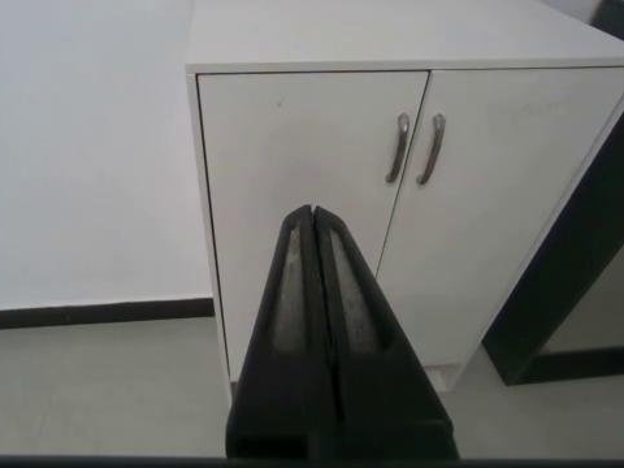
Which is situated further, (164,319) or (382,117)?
(164,319)

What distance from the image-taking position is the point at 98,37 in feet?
2.061

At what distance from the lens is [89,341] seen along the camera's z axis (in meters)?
1.019

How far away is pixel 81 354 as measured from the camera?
0.994 meters

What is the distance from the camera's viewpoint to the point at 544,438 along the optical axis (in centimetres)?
99.5

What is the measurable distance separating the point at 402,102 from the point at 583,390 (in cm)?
98.7

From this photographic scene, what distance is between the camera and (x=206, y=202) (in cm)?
50.0

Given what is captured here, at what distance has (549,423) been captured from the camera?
3.350 ft

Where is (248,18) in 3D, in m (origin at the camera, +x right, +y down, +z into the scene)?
(-0.078, -0.262, 0.516)

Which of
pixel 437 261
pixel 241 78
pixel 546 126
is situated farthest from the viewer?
pixel 437 261

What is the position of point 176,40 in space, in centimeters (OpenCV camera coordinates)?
(-21.3, -30.2, 65.2)

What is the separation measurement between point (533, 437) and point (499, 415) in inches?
3.08

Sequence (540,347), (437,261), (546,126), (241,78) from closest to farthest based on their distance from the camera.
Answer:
(241,78)
(546,126)
(437,261)
(540,347)

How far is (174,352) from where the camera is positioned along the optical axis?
40.37 inches

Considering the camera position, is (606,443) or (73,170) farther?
(606,443)

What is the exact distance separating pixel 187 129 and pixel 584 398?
110.7 cm

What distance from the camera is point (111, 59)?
2.139 feet

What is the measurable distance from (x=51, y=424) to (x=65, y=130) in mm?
639

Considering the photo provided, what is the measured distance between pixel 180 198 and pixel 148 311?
0.366 metres

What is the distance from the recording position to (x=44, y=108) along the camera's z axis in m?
0.681

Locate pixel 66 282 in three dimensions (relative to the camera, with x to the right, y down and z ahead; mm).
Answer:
(-573, 114, 948)

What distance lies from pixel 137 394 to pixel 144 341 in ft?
0.449

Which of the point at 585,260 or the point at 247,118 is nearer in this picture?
the point at 247,118
